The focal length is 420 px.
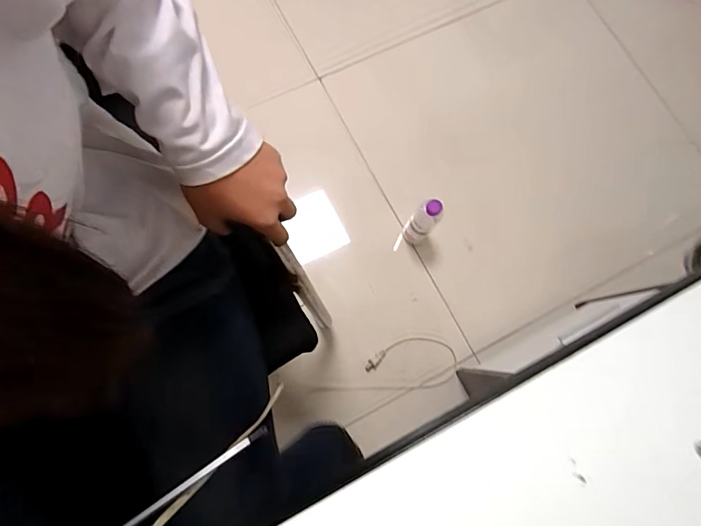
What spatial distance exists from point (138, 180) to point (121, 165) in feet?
0.059

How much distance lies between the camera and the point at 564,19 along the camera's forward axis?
1.201 m

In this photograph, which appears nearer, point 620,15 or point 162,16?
point 162,16

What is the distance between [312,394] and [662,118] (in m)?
1.275

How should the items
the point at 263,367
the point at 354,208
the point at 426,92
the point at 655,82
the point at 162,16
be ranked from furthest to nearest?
the point at 655,82
the point at 426,92
the point at 354,208
the point at 263,367
the point at 162,16

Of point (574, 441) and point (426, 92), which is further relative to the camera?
point (426, 92)

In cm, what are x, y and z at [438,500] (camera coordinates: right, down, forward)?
(4.5, 12.2, 21.5)

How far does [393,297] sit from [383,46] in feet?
2.133

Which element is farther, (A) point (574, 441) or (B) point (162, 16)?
(B) point (162, 16)

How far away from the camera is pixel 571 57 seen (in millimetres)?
1257

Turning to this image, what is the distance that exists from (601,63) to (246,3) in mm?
1035

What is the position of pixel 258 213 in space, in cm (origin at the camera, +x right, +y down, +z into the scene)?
(-7.6, -4.1, 34.6)

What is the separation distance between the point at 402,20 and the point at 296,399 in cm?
98.7

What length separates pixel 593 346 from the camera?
227 millimetres

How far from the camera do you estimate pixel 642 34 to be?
49.87 inches

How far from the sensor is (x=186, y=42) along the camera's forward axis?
0.292 meters

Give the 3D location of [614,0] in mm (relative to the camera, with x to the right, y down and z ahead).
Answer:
(780, -773, 1236)

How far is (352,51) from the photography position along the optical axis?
107.6 centimetres

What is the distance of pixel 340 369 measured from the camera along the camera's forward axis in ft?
2.980

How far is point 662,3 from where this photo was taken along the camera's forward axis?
1204mm

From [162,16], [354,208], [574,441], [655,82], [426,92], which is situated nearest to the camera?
[574,441]

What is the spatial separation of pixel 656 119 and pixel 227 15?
1272 millimetres

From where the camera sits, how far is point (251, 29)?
109.0 cm
